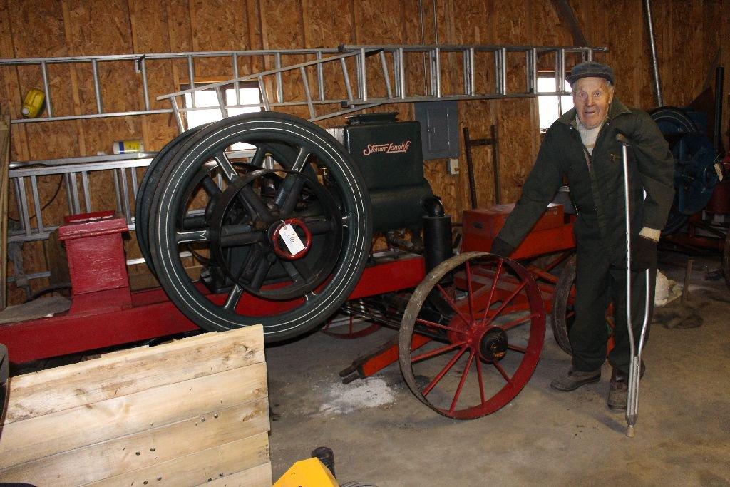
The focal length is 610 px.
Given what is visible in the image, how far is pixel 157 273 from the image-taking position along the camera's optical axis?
2.71 meters

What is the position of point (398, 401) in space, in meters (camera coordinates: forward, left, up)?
(3.53, -0.19, -0.92)

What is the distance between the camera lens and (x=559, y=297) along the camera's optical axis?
12.1 feet

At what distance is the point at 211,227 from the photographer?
2873 millimetres

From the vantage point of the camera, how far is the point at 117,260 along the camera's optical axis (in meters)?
2.96

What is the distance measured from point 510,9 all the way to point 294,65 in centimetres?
300

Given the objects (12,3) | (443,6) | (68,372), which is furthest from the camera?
(443,6)

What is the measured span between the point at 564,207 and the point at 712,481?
2.61m

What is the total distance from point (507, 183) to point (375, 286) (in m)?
3.79

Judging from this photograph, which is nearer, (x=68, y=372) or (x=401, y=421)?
(x=68, y=372)

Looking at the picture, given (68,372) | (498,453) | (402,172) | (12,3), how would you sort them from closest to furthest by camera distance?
1. (68,372)
2. (498,453)
3. (402,172)
4. (12,3)

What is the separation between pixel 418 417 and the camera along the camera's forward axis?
332 cm

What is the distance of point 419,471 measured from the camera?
2.81 metres

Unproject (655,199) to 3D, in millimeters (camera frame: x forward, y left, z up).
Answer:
(3000, -1432, 218)

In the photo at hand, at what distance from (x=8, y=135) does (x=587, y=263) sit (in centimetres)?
424

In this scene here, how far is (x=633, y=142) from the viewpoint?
3.08m

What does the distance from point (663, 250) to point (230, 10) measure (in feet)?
17.0

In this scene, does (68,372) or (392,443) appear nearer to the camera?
(68,372)

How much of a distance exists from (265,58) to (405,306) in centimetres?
309

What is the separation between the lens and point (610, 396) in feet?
10.7

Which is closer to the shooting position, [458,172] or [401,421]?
[401,421]

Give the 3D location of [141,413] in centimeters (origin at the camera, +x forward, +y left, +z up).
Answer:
(206, 76, -57)

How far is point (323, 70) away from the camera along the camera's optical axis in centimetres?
582
